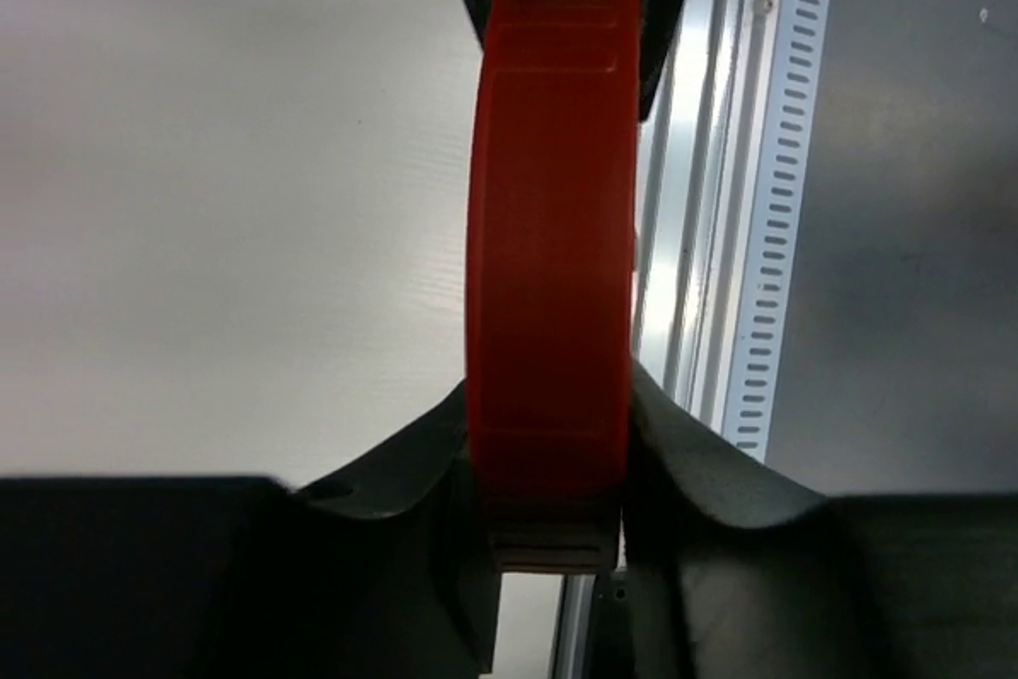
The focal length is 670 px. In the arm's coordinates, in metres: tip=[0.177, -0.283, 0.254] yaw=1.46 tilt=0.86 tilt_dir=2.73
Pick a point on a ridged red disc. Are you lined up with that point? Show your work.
Ridged red disc: at (549, 212)
Where the gripper would land if lowered straight down: (427, 291)
Gap right in the image ≈ -0.022 m, after correcting for the viewing angle (in raw pixels, the point is right of the landing spot)
Gap up in the image ≈ 0.032 m
Image right, in the arm's axes = (cos(yaw), sin(yaw)) = (cos(1.46), sin(1.46)) = (0.111, 0.994)
Image up, in the arm's axes = (-sin(yaw), cos(yaw)) = (-0.994, 0.111)
Move = gap right × image right + gap up × image up = -0.022 × (0.111, 0.994) + 0.032 × (-0.994, 0.111) = (-0.034, -0.018) m
Goal = tip + move = (0.177, -0.283) + (-0.034, -0.018) = (0.143, -0.301) m
Distance to move = √((-0.034)² + (-0.018)²) = 0.038 m
Lined up (within 0.02 m)? 0.038 ≥ 0.02, so no
